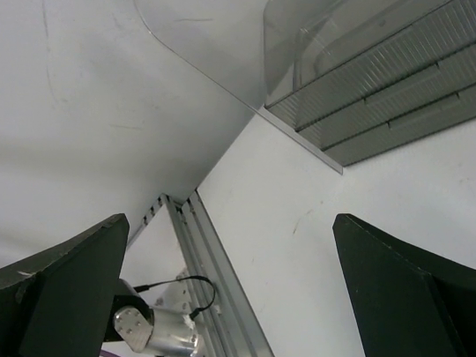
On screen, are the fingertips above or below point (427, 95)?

Below

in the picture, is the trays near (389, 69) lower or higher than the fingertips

Higher

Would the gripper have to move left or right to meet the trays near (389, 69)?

Right

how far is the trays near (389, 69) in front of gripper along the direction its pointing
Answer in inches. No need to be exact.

7 inches

